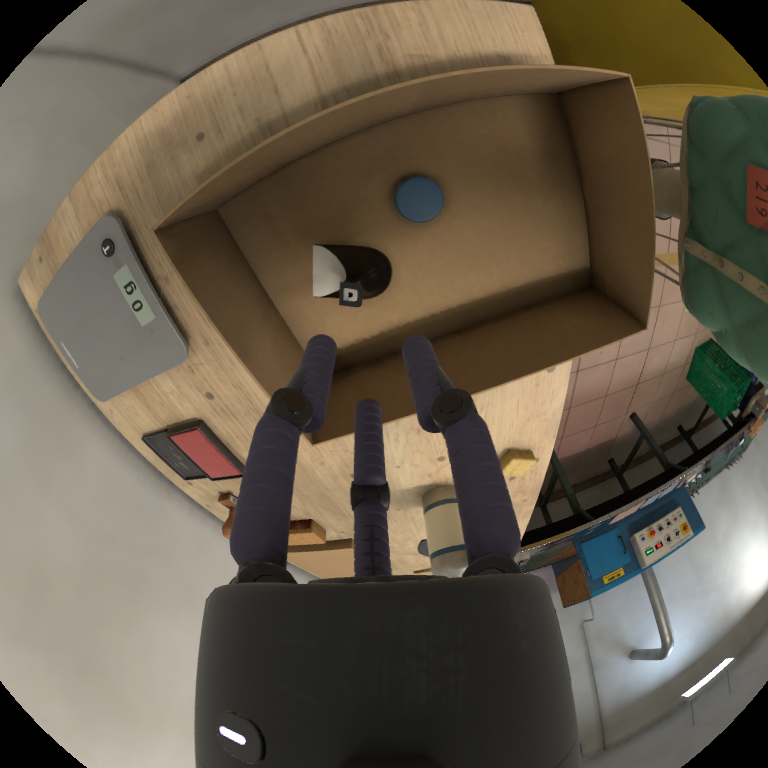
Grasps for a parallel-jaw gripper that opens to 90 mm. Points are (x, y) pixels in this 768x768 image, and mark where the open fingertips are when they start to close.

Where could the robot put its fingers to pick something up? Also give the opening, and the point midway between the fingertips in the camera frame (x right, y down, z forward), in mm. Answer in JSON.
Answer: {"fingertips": [[406, 233], [428, 164]], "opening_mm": 55, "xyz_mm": [24, -132, 180]}

